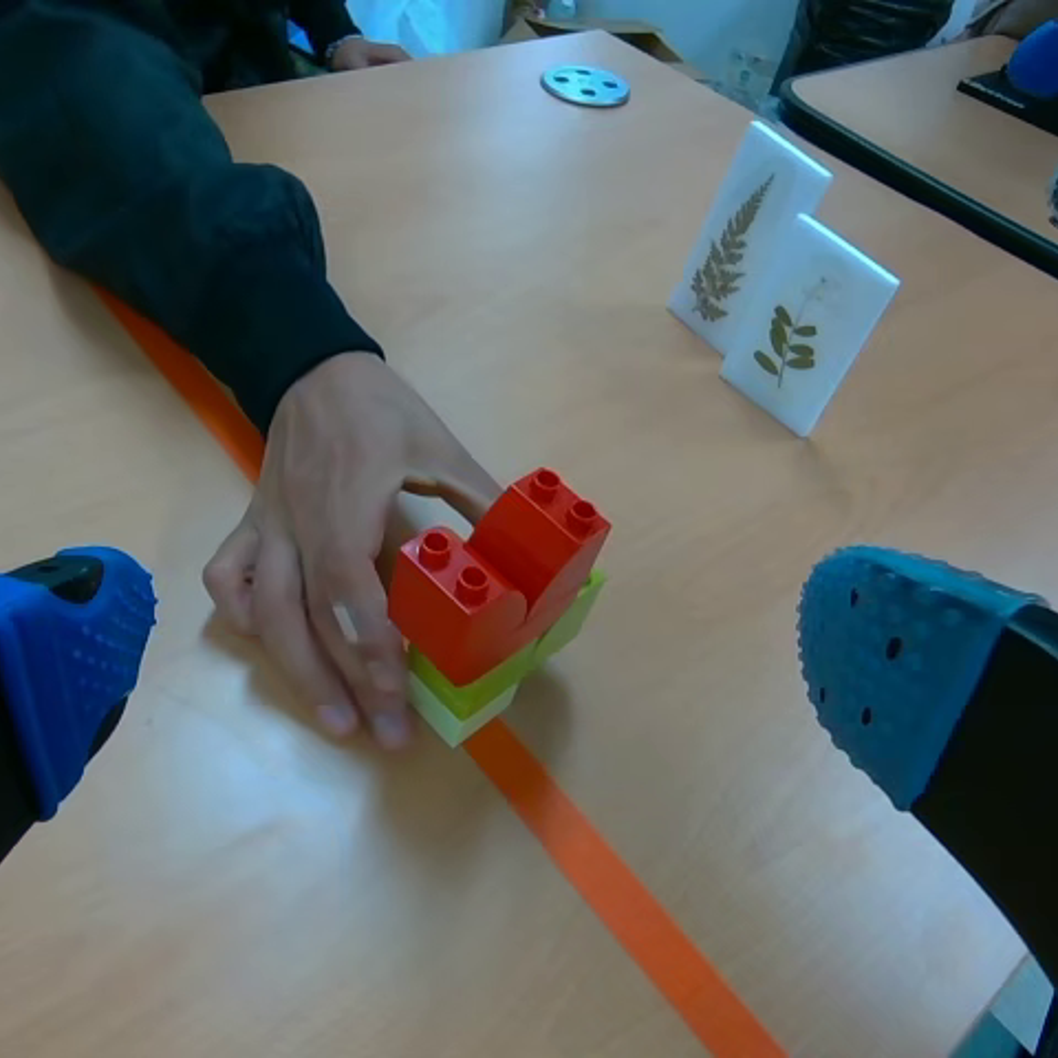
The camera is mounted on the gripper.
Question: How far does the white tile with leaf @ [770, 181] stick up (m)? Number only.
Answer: 0.105

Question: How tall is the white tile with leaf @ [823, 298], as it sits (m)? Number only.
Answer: 0.088

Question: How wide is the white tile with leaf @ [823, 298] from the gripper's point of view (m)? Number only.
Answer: 0.054

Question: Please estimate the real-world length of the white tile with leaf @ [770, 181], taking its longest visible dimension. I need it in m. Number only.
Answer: 0.107

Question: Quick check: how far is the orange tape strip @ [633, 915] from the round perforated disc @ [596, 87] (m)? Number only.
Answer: 0.625

